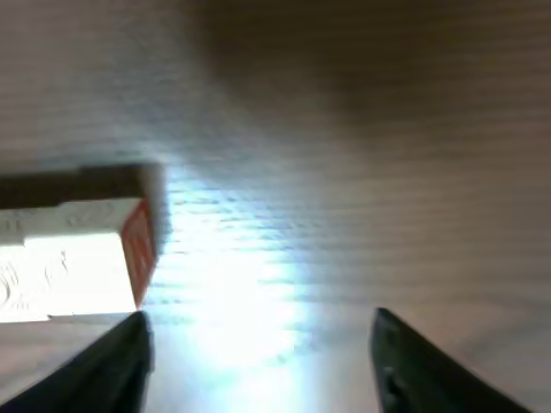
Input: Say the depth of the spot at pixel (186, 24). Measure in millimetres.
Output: 117 mm
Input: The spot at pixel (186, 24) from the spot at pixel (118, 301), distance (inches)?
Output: 3.6 in
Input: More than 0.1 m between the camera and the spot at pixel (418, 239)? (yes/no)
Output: Yes
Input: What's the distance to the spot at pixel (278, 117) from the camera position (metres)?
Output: 0.130 m
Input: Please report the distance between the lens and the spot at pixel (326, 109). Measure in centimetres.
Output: 13.0 cm
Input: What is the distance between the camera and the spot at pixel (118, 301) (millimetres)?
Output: 119 mm
